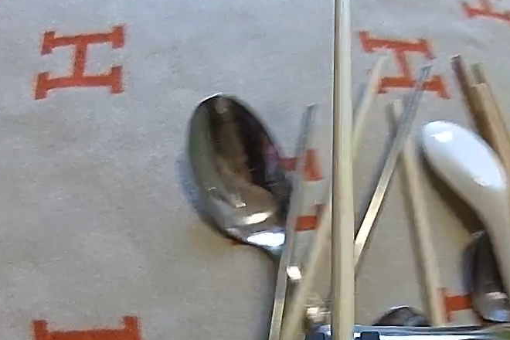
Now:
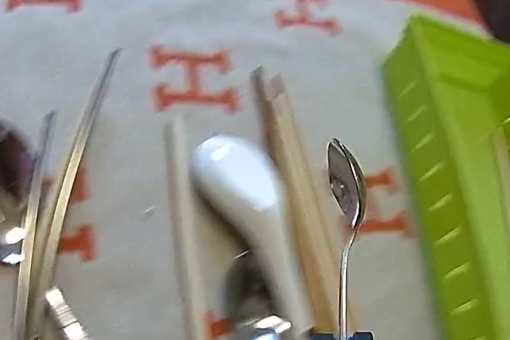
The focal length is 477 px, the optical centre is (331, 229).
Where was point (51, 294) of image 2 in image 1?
[291, 271]
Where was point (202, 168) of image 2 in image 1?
[432, 150]
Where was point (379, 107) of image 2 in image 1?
out of view
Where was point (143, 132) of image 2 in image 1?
[364, 114]
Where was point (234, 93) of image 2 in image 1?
[441, 79]
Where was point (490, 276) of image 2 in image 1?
out of view
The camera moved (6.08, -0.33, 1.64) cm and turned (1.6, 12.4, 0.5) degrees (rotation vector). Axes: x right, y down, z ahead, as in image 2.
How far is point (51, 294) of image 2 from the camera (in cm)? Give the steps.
Same point in image 1: (291, 271)
Lens distortion: too large to triangulate
Depth ~ 17.8 cm
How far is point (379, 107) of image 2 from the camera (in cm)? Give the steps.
Same point in image 1: out of view, so can't triangulate
Depth ~ 31.2 cm
